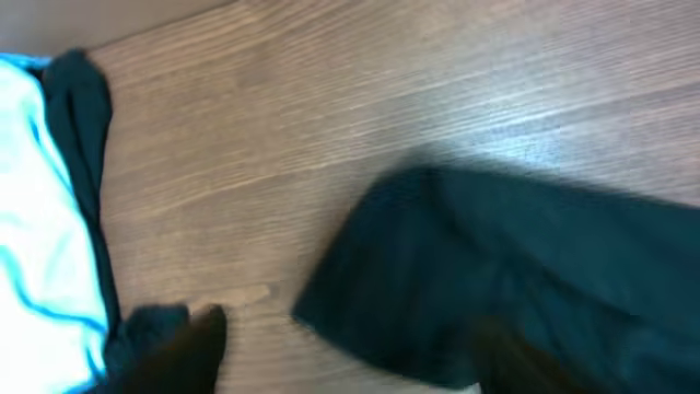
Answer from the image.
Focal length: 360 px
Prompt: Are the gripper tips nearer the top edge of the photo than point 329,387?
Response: Yes.

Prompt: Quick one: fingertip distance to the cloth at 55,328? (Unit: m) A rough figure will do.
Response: Distance is 0.34 metres.

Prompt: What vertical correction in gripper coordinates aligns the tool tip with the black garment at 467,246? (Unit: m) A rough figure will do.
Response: Move 0.08 metres down.

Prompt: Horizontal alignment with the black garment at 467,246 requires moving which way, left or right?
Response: Should be right.

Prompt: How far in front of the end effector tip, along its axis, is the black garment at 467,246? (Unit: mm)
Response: 155 millimetres.

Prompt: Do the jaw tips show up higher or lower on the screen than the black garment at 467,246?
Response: The jaw tips are lower in the shot.

